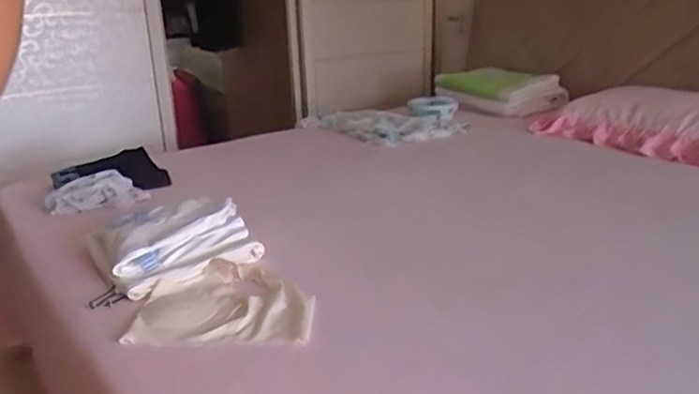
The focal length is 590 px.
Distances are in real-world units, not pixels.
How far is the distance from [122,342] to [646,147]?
4.944ft

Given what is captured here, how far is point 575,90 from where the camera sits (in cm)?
263.1

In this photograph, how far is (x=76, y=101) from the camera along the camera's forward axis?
2.002 meters

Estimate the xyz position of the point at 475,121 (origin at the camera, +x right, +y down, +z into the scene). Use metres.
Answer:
(0.453, -0.271, 2.121)

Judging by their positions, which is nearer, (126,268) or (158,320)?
(158,320)

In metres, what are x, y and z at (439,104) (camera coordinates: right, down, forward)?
(0.321, -0.328, 2.097)

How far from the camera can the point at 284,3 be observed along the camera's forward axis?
7.776ft

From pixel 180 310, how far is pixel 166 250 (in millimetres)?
149

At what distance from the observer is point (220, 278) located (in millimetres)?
982

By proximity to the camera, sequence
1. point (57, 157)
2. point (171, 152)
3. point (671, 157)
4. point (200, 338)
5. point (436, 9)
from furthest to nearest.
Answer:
point (436, 9) > point (171, 152) > point (57, 157) > point (671, 157) > point (200, 338)

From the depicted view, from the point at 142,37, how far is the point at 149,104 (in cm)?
23.2

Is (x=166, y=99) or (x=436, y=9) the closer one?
(x=166, y=99)

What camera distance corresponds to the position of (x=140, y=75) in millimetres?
2073

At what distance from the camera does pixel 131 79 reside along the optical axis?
2055mm

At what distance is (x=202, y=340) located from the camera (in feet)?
2.658

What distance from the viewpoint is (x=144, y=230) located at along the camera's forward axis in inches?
41.47

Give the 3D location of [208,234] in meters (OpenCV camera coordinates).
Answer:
(-0.250, 0.066, 1.048)

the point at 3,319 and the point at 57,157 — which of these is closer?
the point at 3,319

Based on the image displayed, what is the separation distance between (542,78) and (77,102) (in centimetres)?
165.9

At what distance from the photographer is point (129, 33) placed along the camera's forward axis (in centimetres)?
202.7

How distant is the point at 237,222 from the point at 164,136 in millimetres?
1220

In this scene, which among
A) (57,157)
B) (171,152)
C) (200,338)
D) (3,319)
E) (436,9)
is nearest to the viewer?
(200,338)

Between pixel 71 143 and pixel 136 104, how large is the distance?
0.821 feet
